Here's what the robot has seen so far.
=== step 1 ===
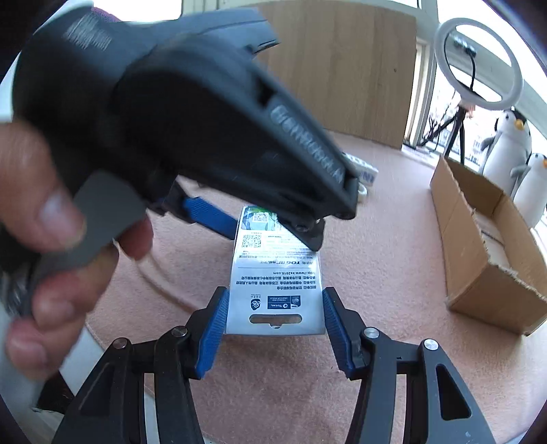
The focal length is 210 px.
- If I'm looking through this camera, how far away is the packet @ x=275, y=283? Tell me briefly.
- Close to 4.7 inches.
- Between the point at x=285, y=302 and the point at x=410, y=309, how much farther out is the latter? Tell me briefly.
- The point at x=410, y=309 sits 1.0 inches further back.
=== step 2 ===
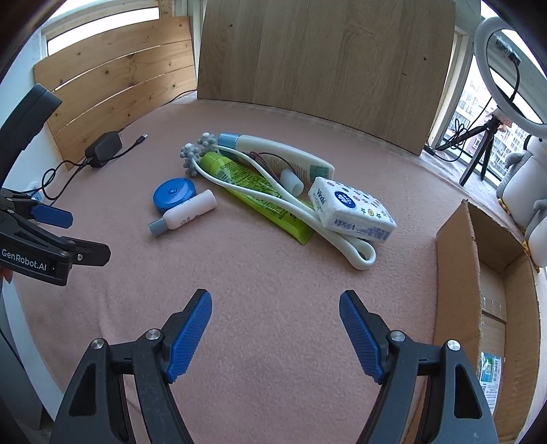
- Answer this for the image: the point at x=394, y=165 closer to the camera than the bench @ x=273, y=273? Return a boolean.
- false
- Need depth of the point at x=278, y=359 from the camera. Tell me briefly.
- I'd estimate 5.2 inches.
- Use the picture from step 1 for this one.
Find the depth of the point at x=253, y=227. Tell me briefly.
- Estimated at 5.8 inches.
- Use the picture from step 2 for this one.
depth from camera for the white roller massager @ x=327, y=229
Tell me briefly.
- Somewhere near 7.0 inches.
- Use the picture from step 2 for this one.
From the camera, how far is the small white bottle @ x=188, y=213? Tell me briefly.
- The camera is 7.4 inches from the small white bottle @ x=188, y=213.
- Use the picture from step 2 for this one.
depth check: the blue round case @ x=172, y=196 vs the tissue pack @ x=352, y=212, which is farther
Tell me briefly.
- The blue round case is deeper.
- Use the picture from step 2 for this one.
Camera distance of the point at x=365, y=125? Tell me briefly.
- Roughly 13.9 inches.
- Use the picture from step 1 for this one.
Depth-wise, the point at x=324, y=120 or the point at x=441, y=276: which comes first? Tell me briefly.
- The nearer one is the point at x=441, y=276.
